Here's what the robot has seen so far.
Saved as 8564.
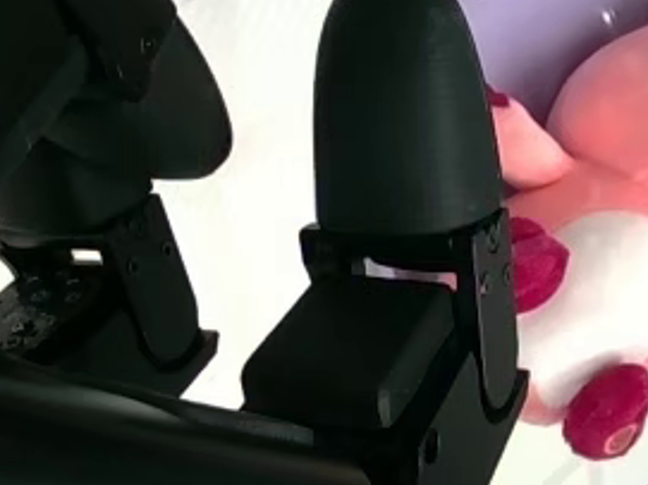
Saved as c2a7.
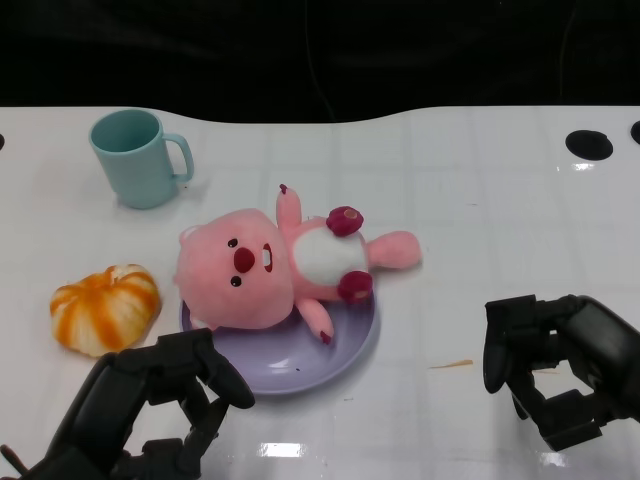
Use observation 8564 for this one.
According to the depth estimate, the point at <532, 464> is 48.7 cm from the camera.
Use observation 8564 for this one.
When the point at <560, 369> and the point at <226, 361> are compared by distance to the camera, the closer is the point at <560, 369>.
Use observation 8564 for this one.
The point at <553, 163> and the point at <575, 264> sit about 4.9 cm from each other.
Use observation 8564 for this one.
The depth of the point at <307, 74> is 30.8 cm.
